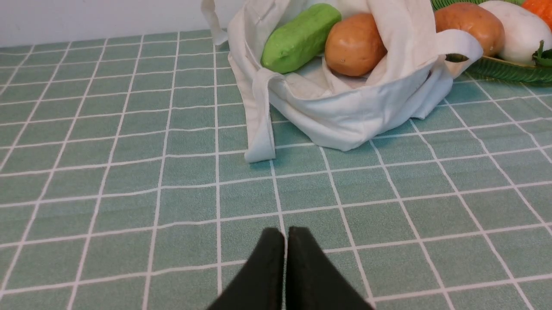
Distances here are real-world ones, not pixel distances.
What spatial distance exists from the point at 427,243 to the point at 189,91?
11.07 inches

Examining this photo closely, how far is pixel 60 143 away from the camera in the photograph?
0.358 meters

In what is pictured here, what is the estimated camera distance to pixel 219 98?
1.338 feet

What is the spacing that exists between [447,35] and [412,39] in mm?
29

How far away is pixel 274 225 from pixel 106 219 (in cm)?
12.6

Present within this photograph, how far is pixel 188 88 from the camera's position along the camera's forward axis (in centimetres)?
42.2

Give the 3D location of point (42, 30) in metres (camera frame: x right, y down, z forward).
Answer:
(-0.300, -0.165, 0.497)

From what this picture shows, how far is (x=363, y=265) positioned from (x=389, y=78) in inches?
6.55

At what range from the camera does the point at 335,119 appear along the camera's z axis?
0.323m

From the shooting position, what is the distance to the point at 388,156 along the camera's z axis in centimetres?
34.0

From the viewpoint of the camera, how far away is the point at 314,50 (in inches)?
16.74

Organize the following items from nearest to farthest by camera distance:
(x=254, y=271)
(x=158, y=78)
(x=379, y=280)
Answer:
1. (x=254, y=271)
2. (x=379, y=280)
3. (x=158, y=78)

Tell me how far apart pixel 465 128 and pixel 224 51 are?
0.288 metres

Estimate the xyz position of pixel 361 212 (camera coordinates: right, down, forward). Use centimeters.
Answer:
(6.3, 4.0, 29.5)

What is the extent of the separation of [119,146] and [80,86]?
0.408 ft

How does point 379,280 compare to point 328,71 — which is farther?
point 328,71

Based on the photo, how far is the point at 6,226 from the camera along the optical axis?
289mm

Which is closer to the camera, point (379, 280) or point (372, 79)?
point (379, 280)

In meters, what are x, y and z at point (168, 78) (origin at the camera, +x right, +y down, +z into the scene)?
(-0.123, -0.092, 0.439)

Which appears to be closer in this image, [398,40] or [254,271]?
[254,271]

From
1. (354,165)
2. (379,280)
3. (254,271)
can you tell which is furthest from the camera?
(354,165)

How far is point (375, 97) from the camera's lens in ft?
1.018

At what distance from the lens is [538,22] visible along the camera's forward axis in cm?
42.3
